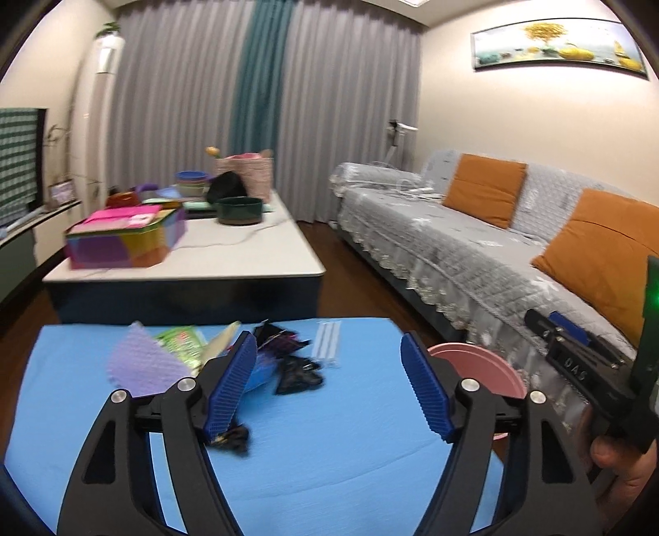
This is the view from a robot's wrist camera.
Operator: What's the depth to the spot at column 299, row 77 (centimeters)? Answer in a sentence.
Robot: The spot at column 299, row 77 is at a depth of 171 cm.
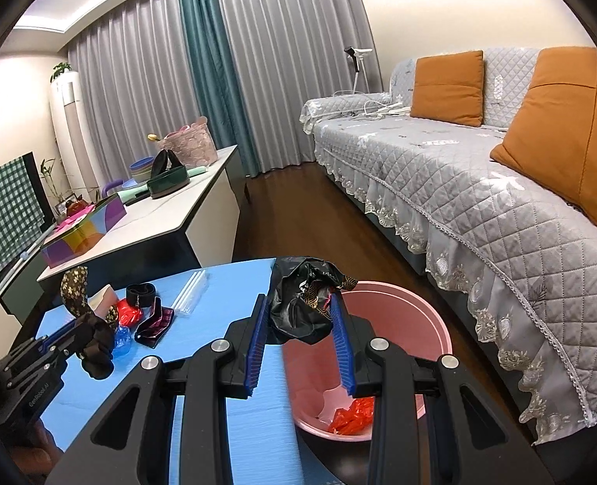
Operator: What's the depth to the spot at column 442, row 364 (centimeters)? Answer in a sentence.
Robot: The spot at column 442, row 364 is at a depth of 6 cm.
